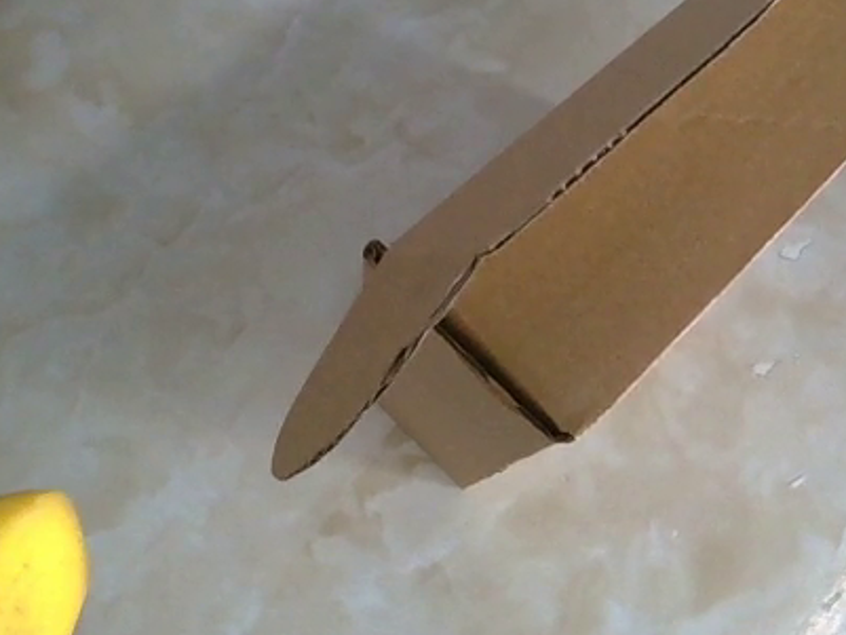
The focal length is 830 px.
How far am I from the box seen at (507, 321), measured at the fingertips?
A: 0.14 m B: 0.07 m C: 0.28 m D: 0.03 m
B
